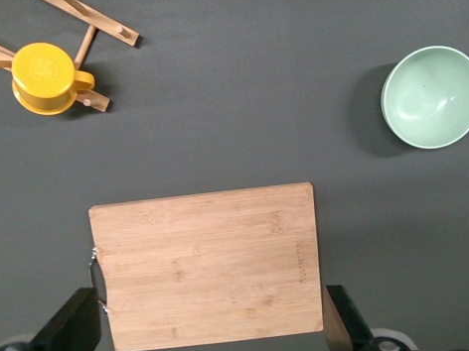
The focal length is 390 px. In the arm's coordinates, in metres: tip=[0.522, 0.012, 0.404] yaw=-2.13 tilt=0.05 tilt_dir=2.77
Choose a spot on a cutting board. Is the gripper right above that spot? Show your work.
Cutting board: at (210, 261)
Where the gripper would land: (228, 169)
Gap right in the image ~ -0.030 m
Gap up in the image ~ -0.138 m
Image right, in the arm's axes = (cos(yaw), sin(yaw)) = (cos(-2.13), sin(-2.13)) = (-0.531, -0.848)
Image up, in the arm's axes = (-sin(yaw), cos(yaw)) = (0.848, -0.531)
Move = gap right * image right + gap up * image up = -0.030 * (-0.531, -0.848) + (-0.138) * (0.848, -0.531) = (-0.101, 0.099) m
Target = tip + move = (0.522, 0.012) + (-0.101, 0.099) = (0.421, 0.111) m
Length of the move = sqrt((-0.101)**2 + 0.099**2) = 0.141 m
Lined up (within 0.02 m)? 0.141 >= 0.02, so no
